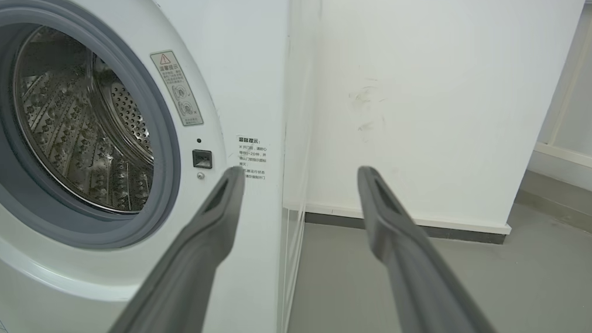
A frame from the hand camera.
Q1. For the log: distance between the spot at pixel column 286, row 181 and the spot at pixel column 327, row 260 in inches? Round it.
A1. 25 inches

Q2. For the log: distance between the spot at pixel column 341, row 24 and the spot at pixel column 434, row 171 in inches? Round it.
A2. 22 inches

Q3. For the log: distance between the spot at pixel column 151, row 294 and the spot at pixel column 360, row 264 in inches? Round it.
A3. 36 inches

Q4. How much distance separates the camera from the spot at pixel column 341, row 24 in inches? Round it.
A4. 33 inches

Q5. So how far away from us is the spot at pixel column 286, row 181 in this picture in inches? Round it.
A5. 14 inches

